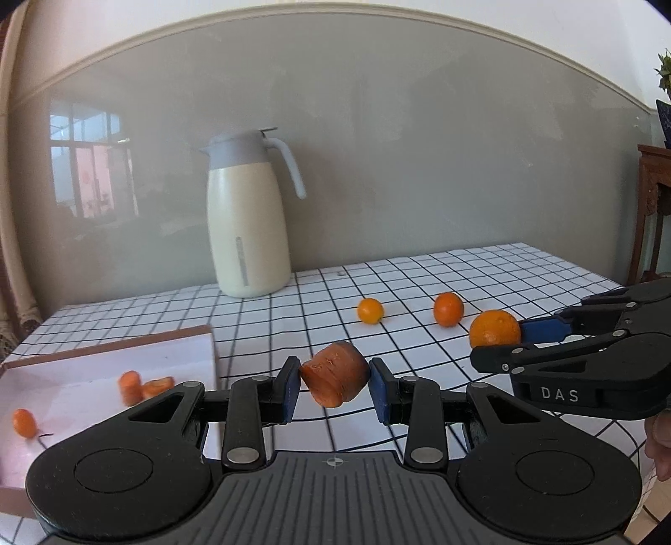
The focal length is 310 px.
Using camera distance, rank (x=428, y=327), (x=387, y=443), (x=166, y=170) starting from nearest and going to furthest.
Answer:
(x=387, y=443) → (x=428, y=327) → (x=166, y=170)

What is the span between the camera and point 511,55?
0.53 m

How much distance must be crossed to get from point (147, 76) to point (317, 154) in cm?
40.4

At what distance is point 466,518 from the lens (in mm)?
41

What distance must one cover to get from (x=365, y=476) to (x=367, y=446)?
0.18m

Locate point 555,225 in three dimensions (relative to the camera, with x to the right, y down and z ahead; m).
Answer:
(0.619, -0.184, 0.716)

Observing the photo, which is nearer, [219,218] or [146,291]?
[219,218]

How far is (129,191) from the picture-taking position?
20.08 inches

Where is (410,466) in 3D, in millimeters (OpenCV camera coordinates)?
(16, 38, 59)

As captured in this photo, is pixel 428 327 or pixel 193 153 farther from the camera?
pixel 193 153

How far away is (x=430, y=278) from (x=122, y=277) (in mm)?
625

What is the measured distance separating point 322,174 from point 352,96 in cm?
17.4

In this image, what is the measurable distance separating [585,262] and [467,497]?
1094 millimetres

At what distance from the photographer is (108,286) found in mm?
559

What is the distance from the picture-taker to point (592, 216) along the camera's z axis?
0.74 m

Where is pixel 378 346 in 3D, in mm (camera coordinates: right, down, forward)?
(49, 65, 354)

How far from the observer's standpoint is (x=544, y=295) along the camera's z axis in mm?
425

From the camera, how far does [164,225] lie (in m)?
0.55

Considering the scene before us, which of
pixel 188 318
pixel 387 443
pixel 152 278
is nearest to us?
pixel 387 443

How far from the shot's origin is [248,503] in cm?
4.6

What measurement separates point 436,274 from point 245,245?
13.15 inches

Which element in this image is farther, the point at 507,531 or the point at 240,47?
the point at 240,47

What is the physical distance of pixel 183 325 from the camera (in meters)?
0.43
